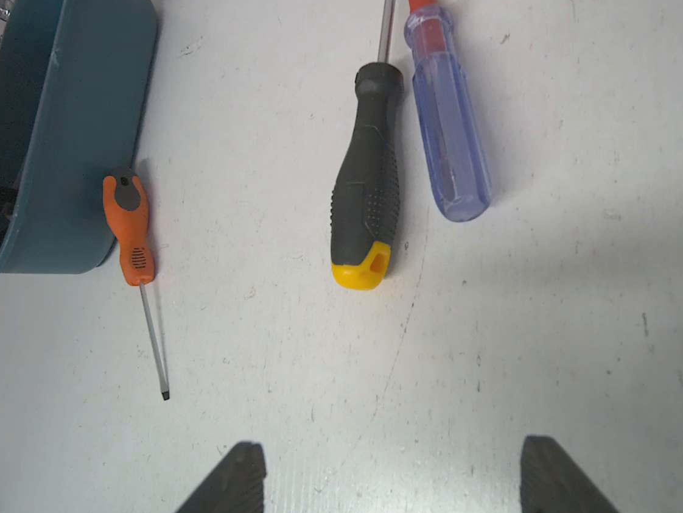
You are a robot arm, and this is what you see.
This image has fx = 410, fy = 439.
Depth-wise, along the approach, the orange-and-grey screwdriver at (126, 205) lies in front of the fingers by 184 millimetres.
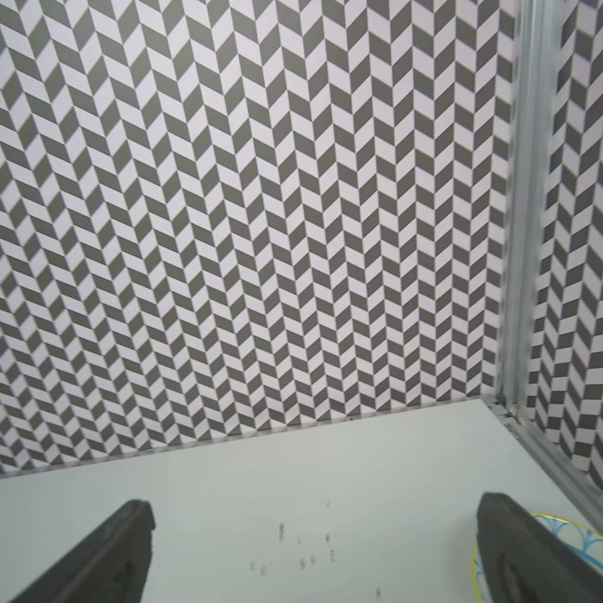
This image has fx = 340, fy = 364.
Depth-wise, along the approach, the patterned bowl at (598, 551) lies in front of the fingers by 92 millimetres.
